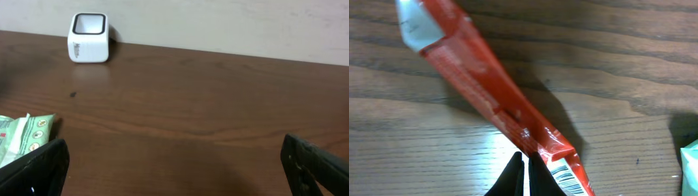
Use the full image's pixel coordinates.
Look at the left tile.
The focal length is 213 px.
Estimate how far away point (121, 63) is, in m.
0.51
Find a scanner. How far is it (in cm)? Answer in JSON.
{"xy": [88, 38], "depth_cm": 46.9}
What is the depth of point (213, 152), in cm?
30.3
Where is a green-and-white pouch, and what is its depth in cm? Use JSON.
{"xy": [6, 140], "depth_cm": 25.9}
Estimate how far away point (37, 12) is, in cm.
59.3
